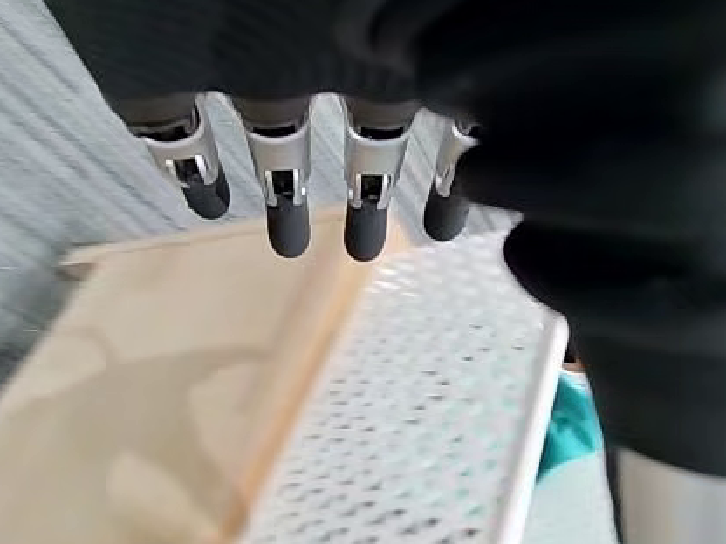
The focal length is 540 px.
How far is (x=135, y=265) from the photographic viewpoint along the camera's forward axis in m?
0.490

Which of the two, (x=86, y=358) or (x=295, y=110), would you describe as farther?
(x=86, y=358)

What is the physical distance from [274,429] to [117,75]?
9.73 inches

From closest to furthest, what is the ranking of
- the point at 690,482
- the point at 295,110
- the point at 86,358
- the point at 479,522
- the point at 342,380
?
the point at 690,482 → the point at 295,110 → the point at 479,522 → the point at 342,380 → the point at 86,358

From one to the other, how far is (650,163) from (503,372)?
0.752 feet

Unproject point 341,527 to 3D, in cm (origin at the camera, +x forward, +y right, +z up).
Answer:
(24.9, -1.0, -12.1)

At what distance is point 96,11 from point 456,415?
0.766 feet

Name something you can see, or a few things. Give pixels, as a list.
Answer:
- stand [70,455]

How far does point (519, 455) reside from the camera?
23.5cm

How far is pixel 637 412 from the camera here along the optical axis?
0.068m

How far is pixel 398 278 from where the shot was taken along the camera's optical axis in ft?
1.114

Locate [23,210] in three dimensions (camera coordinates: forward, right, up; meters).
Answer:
(0.571, -0.359, 0.065)

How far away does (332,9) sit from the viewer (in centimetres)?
6.0

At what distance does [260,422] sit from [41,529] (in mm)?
165

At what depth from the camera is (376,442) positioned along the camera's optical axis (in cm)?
27.2

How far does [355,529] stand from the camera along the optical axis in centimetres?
24.6

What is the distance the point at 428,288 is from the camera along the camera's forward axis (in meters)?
0.323

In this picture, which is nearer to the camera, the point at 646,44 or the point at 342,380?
the point at 646,44
